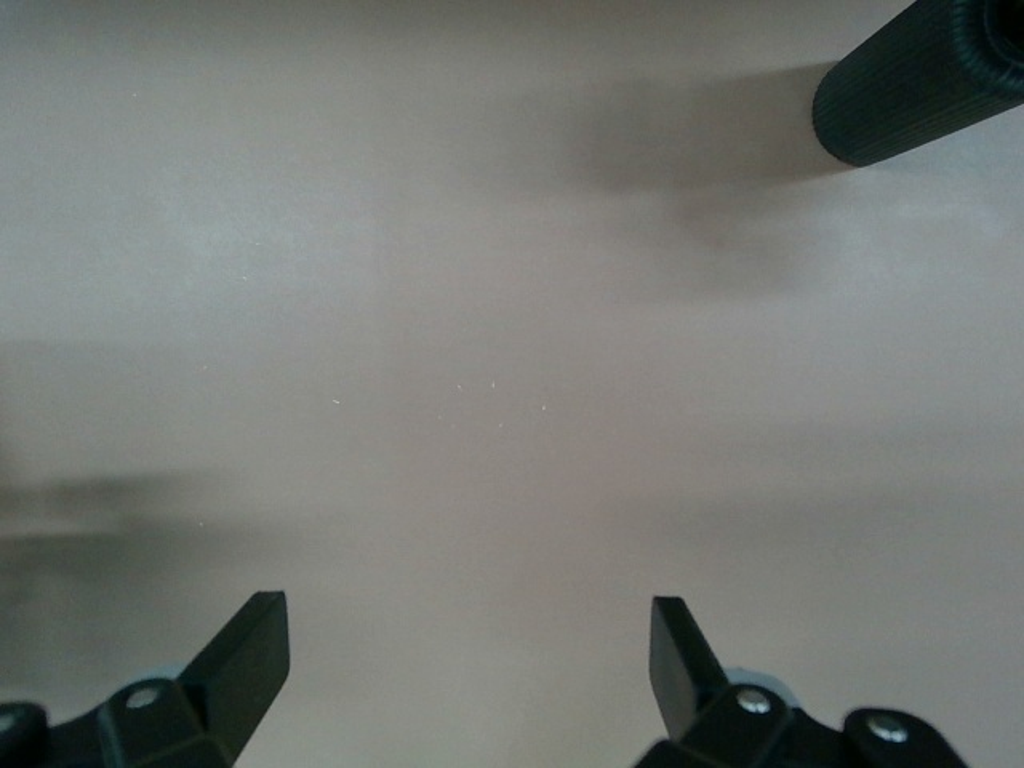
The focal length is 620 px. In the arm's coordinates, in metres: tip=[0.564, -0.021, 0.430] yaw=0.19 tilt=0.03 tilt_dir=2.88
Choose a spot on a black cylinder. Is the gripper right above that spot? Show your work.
Black cylinder: pixel (940, 71)
Spot straight below the gripper: (513, 403)
Gap right in the picture ≈ 0.281 m
Gap up in the picture ≈ 0.232 m
Picture right, in the arm's axes = (cos(yaw), sin(yaw)) = (cos(0.19), sin(0.19)) = (0.982, 0.189)
Picture up, in the arm's axes = (-sin(yaw), cos(yaw)) = (-0.189, 0.982)
Move = gap right · picture right + gap up · picture up = 0.281 · (0.982, 0.189) + 0.232 · (-0.189, 0.982) = (0.232, 0.281) m
Target = tip + move = (0.564, -0.021) + (0.232, 0.281) = (0.796, 0.260) m
Length of the move = √(0.232² + 0.281²) = 0.364 m
Lined up (within 0.02 m)? 0.364 ≥ 0.02, so no
